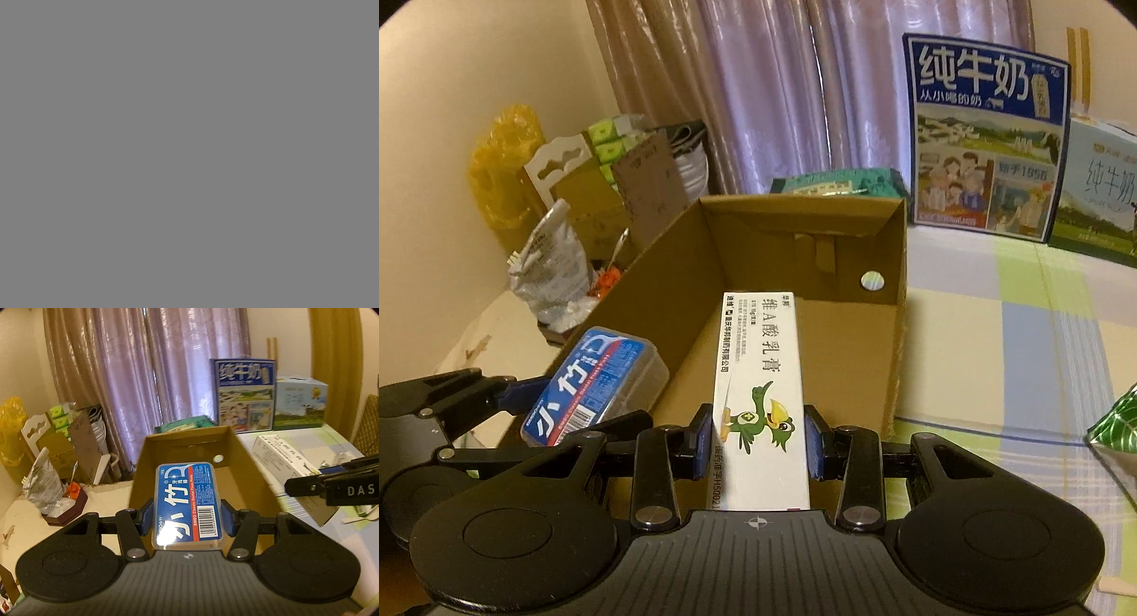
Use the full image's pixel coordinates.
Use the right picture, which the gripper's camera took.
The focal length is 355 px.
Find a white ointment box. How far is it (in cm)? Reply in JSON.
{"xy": [760, 379], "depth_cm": 13.8}
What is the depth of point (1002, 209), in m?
0.388
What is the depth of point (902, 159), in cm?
122.7
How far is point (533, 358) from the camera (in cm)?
86.6
